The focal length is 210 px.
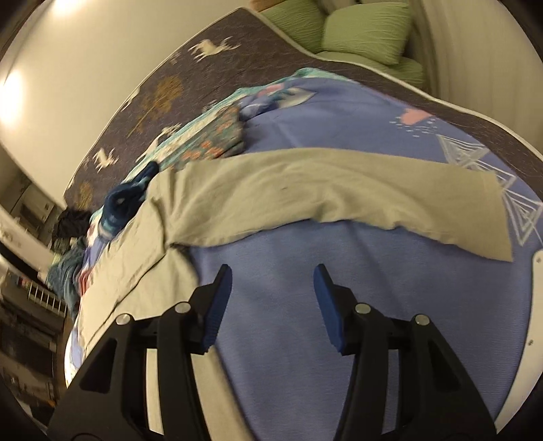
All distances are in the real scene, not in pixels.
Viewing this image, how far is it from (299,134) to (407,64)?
68.2 cm

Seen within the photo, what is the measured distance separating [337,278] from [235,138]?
0.838ft

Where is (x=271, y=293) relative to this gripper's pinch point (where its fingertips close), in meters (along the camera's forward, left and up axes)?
(0.029, 0.001, -0.026)

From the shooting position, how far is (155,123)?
0.93 m

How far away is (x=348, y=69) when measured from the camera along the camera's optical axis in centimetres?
51.0

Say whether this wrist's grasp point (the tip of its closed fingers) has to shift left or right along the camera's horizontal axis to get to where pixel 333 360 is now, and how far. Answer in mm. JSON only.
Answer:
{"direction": "right", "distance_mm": 39}

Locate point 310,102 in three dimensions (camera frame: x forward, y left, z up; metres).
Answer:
(0.360, -0.075, 0.219)

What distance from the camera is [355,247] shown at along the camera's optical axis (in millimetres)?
161

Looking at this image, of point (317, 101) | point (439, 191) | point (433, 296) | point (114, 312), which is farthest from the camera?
point (317, 101)

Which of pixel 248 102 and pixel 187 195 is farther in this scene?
pixel 248 102

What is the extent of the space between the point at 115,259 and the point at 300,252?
395mm

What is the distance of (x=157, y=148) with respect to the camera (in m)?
0.83

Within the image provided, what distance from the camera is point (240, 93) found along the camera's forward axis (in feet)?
2.45

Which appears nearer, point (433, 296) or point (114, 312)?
point (433, 296)

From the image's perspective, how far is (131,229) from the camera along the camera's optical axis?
36.8 centimetres

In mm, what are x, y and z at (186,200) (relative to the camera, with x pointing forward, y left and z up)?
(294, 128, 22)

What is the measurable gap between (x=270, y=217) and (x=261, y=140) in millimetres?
175

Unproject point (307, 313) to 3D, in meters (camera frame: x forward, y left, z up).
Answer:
(0.138, -0.025, -0.071)

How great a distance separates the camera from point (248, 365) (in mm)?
124

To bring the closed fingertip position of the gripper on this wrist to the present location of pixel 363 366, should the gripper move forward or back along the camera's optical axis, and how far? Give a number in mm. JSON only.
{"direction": "back", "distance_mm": 84}

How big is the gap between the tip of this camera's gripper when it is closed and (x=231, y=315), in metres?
0.06

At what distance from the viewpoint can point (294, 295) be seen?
151 millimetres

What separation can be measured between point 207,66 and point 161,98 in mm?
316

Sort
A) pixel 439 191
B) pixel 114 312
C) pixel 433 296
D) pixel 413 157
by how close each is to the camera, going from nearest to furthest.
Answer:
1. pixel 433 296
2. pixel 439 191
3. pixel 413 157
4. pixel 114 312

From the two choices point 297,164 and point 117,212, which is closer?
point 297,164

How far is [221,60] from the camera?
2.746 ft

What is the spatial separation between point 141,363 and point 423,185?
0.26 m
